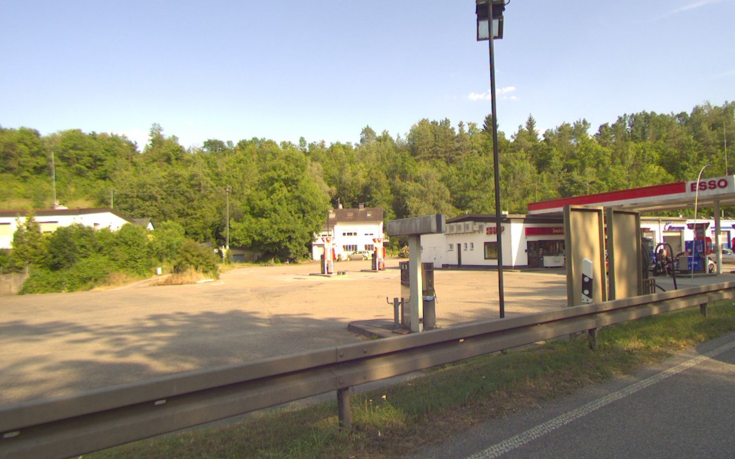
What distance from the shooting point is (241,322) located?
13.2m

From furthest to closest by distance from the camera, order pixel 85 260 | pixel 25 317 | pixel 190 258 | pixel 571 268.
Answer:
pixel 85 260, pixel 190 258, pixel 25 317, pixel 571 268

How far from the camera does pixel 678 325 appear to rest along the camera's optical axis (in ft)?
25.0

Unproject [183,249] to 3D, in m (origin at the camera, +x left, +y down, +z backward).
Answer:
(14.72, 1.52, -38.49)

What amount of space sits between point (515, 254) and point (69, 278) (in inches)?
1417

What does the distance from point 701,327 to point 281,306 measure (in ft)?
41.1

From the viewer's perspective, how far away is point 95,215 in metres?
54.8

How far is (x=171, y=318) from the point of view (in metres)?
14.4

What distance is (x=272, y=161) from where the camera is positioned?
230ft

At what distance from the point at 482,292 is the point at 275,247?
176ft

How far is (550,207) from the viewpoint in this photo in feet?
119

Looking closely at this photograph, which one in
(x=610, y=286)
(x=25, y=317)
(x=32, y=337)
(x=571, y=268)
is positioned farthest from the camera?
(x=25, y=317)

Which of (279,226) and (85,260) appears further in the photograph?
(279,226)

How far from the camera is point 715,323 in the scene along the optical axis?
7767 millimetres

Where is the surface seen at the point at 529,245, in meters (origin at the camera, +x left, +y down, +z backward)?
(-14.73, 1.40, -42.52)

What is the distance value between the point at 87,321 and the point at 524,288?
17142mm

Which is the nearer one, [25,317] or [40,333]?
[40,333]

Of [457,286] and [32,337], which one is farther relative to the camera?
[457,286]

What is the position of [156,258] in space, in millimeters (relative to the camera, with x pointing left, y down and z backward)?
(22153, 2926, -50484)

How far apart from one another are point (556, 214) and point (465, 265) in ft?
29.3

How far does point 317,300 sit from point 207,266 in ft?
75.2

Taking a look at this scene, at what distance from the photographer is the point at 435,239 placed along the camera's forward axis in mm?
47437

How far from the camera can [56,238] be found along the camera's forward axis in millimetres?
39973
